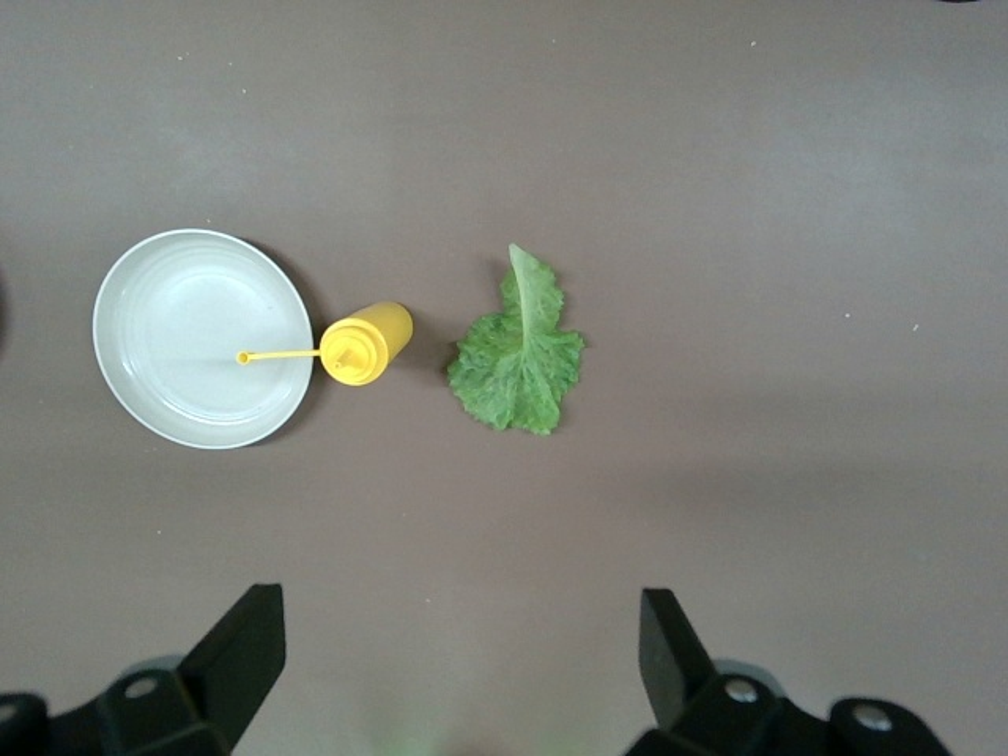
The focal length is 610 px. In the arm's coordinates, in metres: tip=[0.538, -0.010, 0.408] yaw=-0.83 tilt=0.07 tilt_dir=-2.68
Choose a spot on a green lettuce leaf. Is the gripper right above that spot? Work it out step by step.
Green lettuce leaf: at (517, 355)
Going straight down, the gripper lands at: (500, 366)
Gap right in the picture ≈ 0.015 m
Gap up in the picture ≈ 0.011 m
Picture right, in the arm's axes = (cos(yaw), sin(yaw)) = (cos(-0.83), sin(-0.83)) = (0.675, -0.738)
Picture up, in the arm's axes = (-sin(yaw), cos(yaw)) = (0.738, 0.675)
Move = gap right × picture right + gap up × picture up = 0.015 × (0.675, -0.738) + 0.011 × (0.738, 0.675) = (0.018, -0.004) m
New position = tip + move = (0.538, -0.010) + (0.018, -0.004) = (0.556, -0.014) m
Length of the move = √(0.018² + (-0.004)²) = 0.018 m
Lined up (within 0.02 m)? 0.018 < 0.02, so yes
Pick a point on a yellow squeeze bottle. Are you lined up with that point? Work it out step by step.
Yellow squeeze bottle: at (364, 342)
Going straight down, the gripper lands at: (500, 366)
Gap right in the picture ≈ -0.087 m
Gap up in the picture ≈ 0.039 m
Picture right, in the arm's axes = (cos(yaw), sin(yaw)) = (cos(-0.83), sin(-0.83)) = (0.675, -0.738)
Picture up, in the arm's axes = (-sin(yaw), cos(yaw)) = (0.738, 0.675)
Move = gap right × picture right + gap up × picture up = -0.087 × (0.675, -0.738) + 0.039 × (0.738, 0.675) = (-0.030, 0.091) m
New position = tip + move = (0.538, -0.010) + (-0.030, 0.091) = (0.508, 0.081) m
Length of the move = √((-0.030)² + 0.091²) = 0.096 m
Lined up (within 0.02 m)? 0.096 ≥ 0.02, so no
